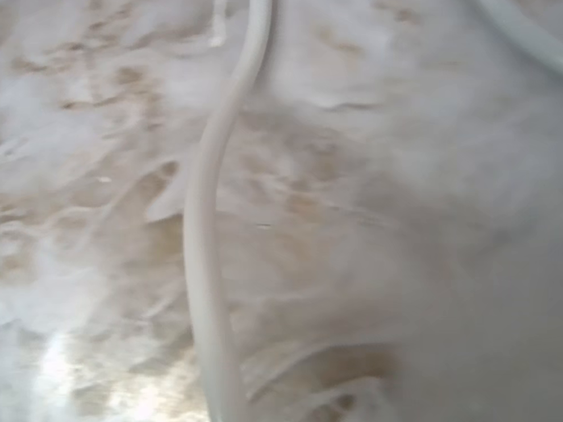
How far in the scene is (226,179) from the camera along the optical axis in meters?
0.13

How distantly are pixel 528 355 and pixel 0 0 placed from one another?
0.691ft

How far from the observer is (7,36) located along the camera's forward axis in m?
0.13

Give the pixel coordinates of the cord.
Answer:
[211, 229]

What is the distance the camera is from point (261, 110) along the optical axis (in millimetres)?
129

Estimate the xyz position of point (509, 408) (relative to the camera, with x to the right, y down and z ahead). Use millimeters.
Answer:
(71, 58, 124)

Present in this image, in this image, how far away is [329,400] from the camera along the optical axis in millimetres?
125

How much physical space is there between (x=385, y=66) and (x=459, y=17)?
0.084ft

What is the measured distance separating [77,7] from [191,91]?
0.163 feet

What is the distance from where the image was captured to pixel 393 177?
0.416ft

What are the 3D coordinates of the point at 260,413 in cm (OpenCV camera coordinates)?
(-0.8, 6.4, 12.6)

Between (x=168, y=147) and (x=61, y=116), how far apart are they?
0.04 metres

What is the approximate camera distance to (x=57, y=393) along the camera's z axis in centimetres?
12.8

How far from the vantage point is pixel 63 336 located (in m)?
0.13

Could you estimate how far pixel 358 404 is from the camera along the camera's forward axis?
125mm
